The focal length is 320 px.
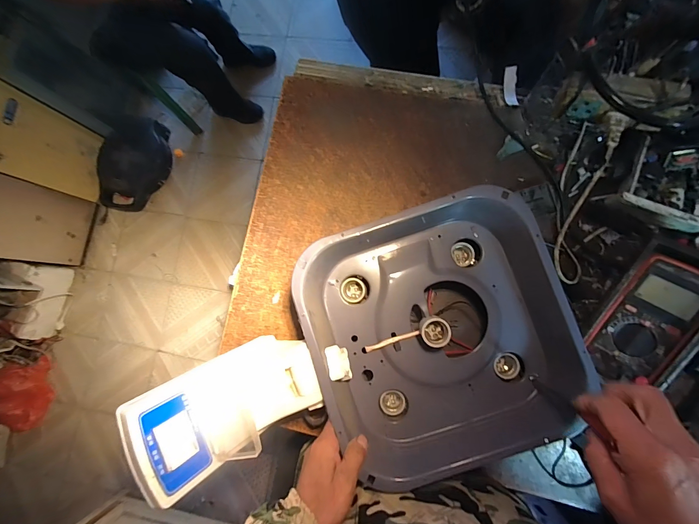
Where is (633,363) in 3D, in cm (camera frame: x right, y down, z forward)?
(37.4, 13.3, 42.6)

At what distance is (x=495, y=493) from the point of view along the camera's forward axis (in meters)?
0.421

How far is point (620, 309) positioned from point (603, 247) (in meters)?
0.112

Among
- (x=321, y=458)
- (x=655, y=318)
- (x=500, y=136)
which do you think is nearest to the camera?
(x=321, y=458)

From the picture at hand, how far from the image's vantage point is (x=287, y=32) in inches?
59.76

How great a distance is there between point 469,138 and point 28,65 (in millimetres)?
1448

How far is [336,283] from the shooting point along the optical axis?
1.548ft

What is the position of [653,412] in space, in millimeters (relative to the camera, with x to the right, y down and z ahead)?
(255, 126, 270)

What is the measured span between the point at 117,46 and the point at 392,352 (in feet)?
4.295

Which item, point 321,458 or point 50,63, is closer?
point 321,458

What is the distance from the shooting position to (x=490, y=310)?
0.450 metres

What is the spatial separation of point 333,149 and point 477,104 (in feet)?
0.828

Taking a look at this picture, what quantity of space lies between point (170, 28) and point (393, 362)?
1.280 m

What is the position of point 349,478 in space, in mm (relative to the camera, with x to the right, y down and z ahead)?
(-1, 236, 353)

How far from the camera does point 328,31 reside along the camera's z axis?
58.47 inches

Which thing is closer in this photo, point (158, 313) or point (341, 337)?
point (341, 337)

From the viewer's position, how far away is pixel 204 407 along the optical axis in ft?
1.302

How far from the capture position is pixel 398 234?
48.5 cm

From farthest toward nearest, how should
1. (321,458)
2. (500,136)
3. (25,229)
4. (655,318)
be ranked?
(25,229)
(500,136)
(655,318)
(321,458)

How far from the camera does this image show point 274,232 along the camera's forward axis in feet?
1.814

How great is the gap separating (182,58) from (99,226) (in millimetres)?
769

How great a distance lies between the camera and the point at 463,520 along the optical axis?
36.6 cm
